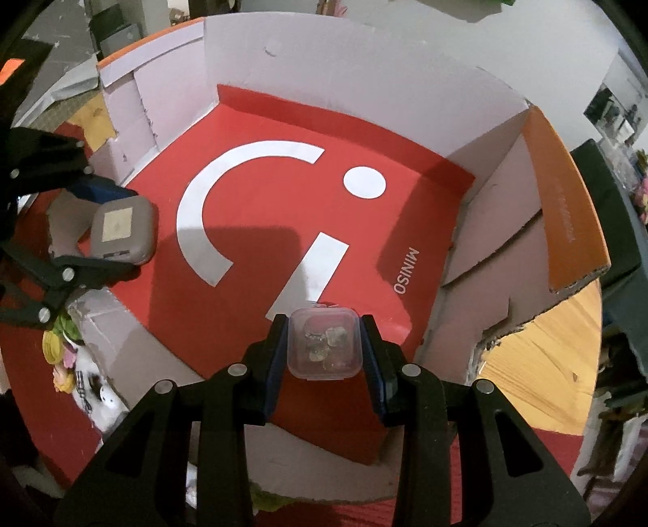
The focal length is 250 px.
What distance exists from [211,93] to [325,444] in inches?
11.46

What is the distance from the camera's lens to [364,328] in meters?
0.101

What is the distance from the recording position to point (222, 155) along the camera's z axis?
0.173 meters

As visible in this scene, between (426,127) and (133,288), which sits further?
(426,127)

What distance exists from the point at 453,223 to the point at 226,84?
22.9 centimetres

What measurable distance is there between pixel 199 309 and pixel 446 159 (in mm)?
185

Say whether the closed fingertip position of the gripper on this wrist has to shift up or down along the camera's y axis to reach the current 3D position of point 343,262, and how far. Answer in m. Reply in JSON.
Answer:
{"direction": "up", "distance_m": 0.035}

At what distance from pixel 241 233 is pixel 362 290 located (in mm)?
79

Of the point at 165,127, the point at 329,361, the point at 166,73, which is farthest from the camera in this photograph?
the point at 165,127

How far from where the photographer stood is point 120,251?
11.0 centimetres

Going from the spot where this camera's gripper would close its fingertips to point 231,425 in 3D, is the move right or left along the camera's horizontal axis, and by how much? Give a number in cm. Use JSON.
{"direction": "left", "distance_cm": 2.5}

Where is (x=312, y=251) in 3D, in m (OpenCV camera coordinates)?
(-0.005, -0.004, 0.144)

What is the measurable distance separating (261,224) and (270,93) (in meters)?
0.122

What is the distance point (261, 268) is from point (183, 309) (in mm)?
50

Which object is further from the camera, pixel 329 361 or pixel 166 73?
pixel 166 73

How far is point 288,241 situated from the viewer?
0.480 ft

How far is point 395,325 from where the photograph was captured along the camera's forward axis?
0.418ft

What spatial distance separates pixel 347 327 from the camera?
0.107 m

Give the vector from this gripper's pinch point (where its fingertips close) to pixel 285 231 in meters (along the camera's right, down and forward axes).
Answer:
(-0.023, -0.053, 0.020)

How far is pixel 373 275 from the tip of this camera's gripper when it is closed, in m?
0.041

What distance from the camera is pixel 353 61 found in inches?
5.04

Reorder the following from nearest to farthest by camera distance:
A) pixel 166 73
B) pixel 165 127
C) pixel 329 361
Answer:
pixel 329 361
pixel 166 73
pixel 165 127

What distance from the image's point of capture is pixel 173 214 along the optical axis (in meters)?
0.146

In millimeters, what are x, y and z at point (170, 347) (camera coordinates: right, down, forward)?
(-80, 47, 109)

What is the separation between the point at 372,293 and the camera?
0.444ft

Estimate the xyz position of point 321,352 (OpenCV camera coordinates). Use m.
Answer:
(0.000, 0.040, 0.104)

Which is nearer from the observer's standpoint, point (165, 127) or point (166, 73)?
point (166, 73)
